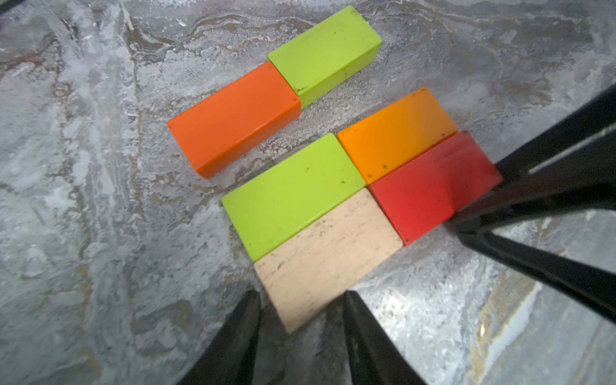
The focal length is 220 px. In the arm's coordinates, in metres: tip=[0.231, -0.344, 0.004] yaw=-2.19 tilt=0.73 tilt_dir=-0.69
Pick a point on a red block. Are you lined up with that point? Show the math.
Red block: pixel (420, 195)
Where the gripper would land if lowered vertically: (303, 303)
Gap right in the picture ≈ 0.049 m
Gap up in the picture ≈ 0.043 m
Picture right, in the arm's axes = (cos(yaw), sin(yaw)) = (cos(-2.19), sin(-2.19)) = (-0.580, -0.814)
Picture up, in the arm's axes = (-sin(yaw), cos(yaw)) = (0.814, -0.580)
Move = gap right × picture right + gap up × picture up = 0.049 × (-0.580, -0.814) + 0.043 × (0.814, -0.580) = (0.007, -0.065) m
New position = tip + move = (0.231, -0.344) + (0.007, -0.065) = (0.238, -0.409) m
Length of the move = √(0.007² + (-0.065)²) = 0.065 m
Lined up (within 0.02 m)? 0.065 ≥ 0.02, so no
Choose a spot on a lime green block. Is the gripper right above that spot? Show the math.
Lime green block: pixel (323, 56)
Where the gripper would land if lowered vertically: (303, 303)
Gap right in the picture ≈ 0.009 m
Gap up in the picture ≈ 0.110 m
Picture right, in the arm's axes = (cos(yaw), sin(yaw)) = (cos(-2.19), sin(-2.19)) = (-0.580, -0.814)
Picture up, in the arm's axes = (-sin(yaw), cos(yaw)) = (0.814, -0.580)
Move = gap right × picture right + gap up × picture up = 0.009 × (-0.580, -0.814) + 0.110 × (0.814, -0.580) = (0.084, -0.071) m
New position = tip + move = (0.231, -0.344) + (0.084, -0.071) = (0.315, -0.415) m
Length of the move = √(0.084² + (-0.071)²) = 0.110 m
Lined up (within 0.02 m)? 0.110 ≥ 0.02, so no
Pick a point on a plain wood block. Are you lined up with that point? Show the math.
Plain wood block: pixel (338, 249)
Where the gripper would land if lowered vertically: (303, 303)
Gap right in the picture ≈ 0.014 m
Gap up in the picture ≈ 0.022 m
Picture right, in the arm's axes = (cos(yaw), sin(yaw)) = (cos(-2.19), sin(-2.19)) = (-0.580, -0.814)
Picture up, in the arm's axes = (-sin(yaw), cos(yaw)) = (0.814, -0.580)
Move = gap right × picture right + gap up × picture up = 0.014 × (-0.580, -0.814) + 0.022 × (0.814, -0.580) = (0.010, -0.024) m
New position = tip + move = (0.231, -0.344) + (0.010, -0.024) = (0.241, -0.368) m
Length of the move = √(0.010² + (-0.024)²) = 0.026 m
Lined up (within 0.02 m)? 0.026 ≥ 0.02, so no
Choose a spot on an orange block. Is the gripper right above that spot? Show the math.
Orange block: pixel (223, 127)
Where the gripper would land if lowered vertically: (303, 303)
Gap right in the picture ≈ -0.037 m
Gap up in the picture ≈ 0.072 m
Picture right, in the arm's axes = (cos(yaw), sin(yaw)) = (cos(-2.19), sin(-2.19)) = (-0.580, -0.814)
Picture up, in the arm's axes = (-sin(yaw), cos(yaw)) = (0.814, -0.580)
Move = gap right × picture right + gap up × picture up = -0.037 × (-0.580, -0.814) + 0.072 × (0.814, -0.580) = (0.080, -0.012) m
New position = tip + move = (0.231, -0.344) + (0.080, -0.012) = (0.311, -0.356) m
Length of the move = √(0.080² + (-0.012)²) = 0.081 m
Lined up (within 0.02 m)? 0.081 ≥ 0.02, so no
